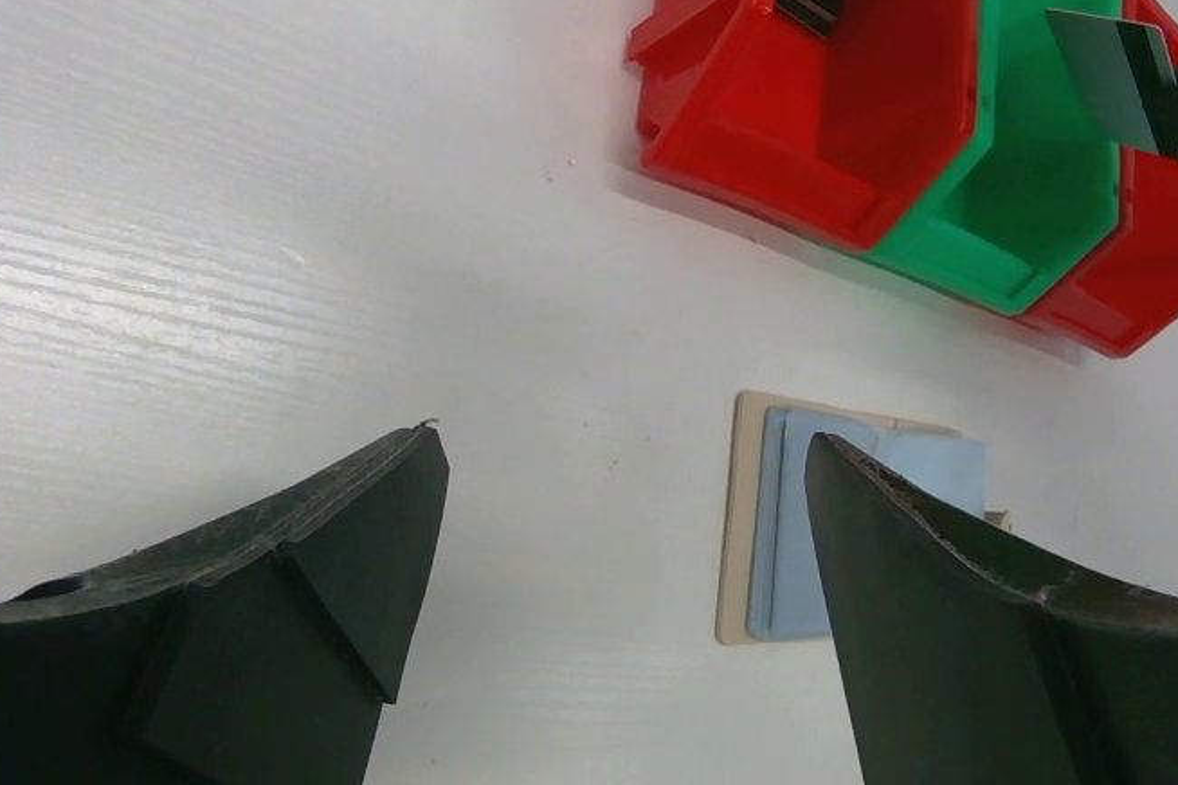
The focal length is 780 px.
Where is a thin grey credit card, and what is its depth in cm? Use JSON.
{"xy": [1117, 72], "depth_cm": 32.9}
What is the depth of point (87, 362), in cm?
20.3
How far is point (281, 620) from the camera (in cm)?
8.6
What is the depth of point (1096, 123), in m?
0.355
